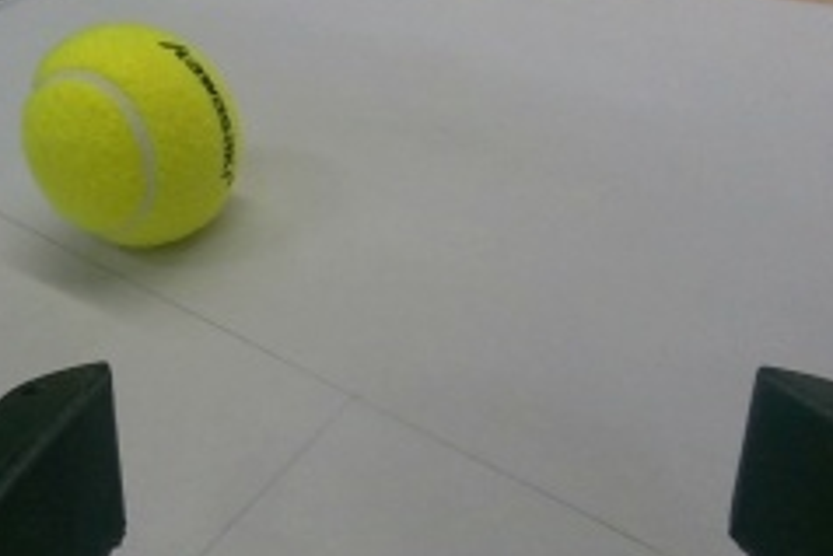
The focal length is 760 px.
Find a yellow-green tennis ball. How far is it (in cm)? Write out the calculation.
Pixel: (131, 138)
Endpoints: (30, 100), (236, 169)
Size in pixels = √((236 - 30)² + (169 - 100)²) = 217 px
True size ≈ 6.1 cm
Distance from the camera = focal length · true size / size in pixels = 760 · 6.1 / 217 = 21.4 cm
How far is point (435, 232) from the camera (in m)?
0.249
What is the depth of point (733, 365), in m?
0.200
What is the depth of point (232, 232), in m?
0.259
